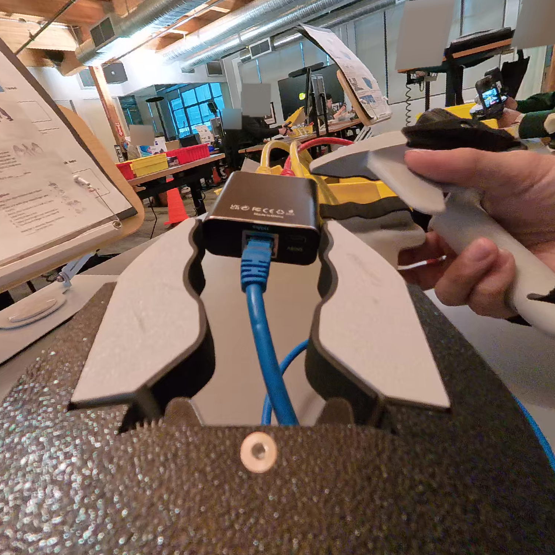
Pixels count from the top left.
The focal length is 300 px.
Give the depth of the spot at x=445, y=215 relative to the camera.
A. 35.0 centimetres
B. 18.7 centimetres
C. 10.0 centimetres
B.
Which of the spot at x=289, y=178 and the spot at x=447, y=287 is at the greater distance from the camera?
A. the spot at x=447, y=287
B. the spot at x=289, y=178
A.
Guess how far the spot at x=239, y=419 is from the lens.
A. 13.7 centimetres
B. 22.7 centimetres
B.
